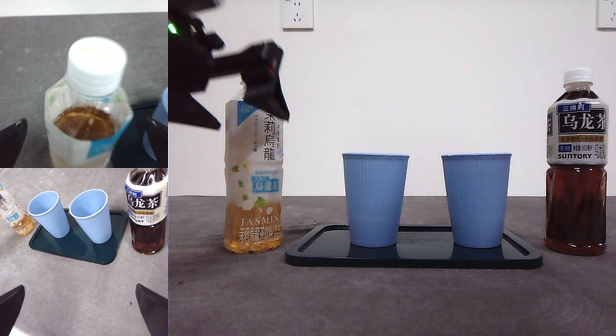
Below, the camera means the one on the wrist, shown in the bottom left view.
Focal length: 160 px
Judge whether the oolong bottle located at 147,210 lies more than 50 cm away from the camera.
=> no
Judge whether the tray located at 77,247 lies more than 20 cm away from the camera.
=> yes
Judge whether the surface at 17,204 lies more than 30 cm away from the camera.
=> yes
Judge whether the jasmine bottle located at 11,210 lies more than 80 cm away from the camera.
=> no
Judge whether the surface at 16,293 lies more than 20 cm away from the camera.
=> no
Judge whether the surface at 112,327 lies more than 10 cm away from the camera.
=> yes
